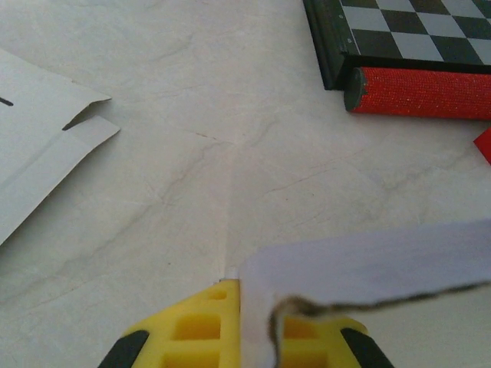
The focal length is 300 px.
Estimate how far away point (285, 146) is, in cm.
25.2
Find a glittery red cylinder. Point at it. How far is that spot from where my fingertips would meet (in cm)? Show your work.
Where the fingertips would meet: pixel (243, 298), depth ≈ 9.3 cm
Glittery red cylinder: pixel (384, 91), depth ≈ 25.4 cm
Ahead = object depth - fingertip depth = 25.4 - 9.3 = 16.1 cm
Right of the fingertips ≈ 12.1 cm
Down from the fingertips ≈ -11.5 cm
Distance = sqrt(ahead^2 + right^2 + down^2) = sqrt(16.1^2 + 12.1^2 + (-11.5)^2) = 23.2 cm
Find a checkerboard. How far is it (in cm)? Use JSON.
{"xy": [432, 34], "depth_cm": 29.2}
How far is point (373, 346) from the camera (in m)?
0.06
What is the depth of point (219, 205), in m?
0.22
